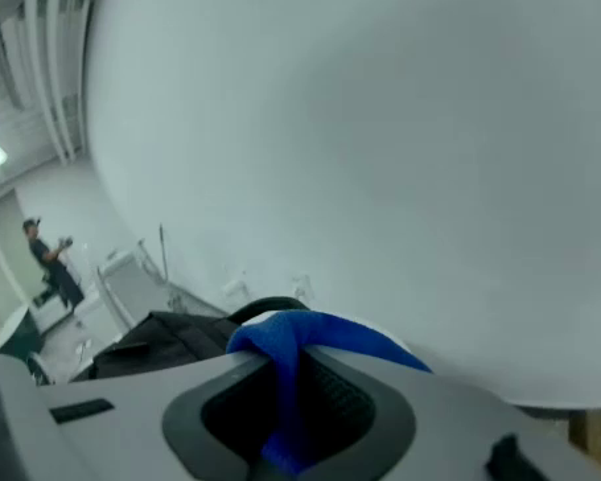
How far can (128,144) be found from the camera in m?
0.915

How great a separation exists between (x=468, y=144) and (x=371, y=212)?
203 mm

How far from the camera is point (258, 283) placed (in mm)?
771

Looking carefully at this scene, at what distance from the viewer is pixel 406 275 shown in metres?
0.398

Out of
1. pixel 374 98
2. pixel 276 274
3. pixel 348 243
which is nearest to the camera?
pixel 374 98

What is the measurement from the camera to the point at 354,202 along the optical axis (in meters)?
0.391

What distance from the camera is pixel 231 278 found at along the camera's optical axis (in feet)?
2.908

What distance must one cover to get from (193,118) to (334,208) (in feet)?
1.724

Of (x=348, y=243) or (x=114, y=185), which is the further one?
(x=114, y=185)

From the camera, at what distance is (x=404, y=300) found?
42.6cm

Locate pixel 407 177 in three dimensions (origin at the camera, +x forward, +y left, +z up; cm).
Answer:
(31.0, -18.1, 10.7)

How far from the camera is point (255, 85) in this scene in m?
0.366

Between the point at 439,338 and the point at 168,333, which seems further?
the point at 439,338

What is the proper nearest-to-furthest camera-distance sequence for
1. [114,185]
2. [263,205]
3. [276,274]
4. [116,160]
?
1. [263,205]
2. [276,274]
3. [116,160]
4. [114,185]

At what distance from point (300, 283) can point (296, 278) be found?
0.069ft

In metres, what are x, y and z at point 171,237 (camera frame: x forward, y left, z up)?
(1.078, 0.785, 0.026)

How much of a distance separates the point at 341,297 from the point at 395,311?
0.492 feet

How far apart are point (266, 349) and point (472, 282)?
421 millimetres

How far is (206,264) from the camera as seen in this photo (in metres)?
0.980

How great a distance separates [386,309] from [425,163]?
0.353 m

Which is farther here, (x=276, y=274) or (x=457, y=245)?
(x=276, y=274)

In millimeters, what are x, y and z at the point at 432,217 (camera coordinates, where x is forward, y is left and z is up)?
(318, -234, 43)

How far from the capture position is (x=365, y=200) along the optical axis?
376 mm
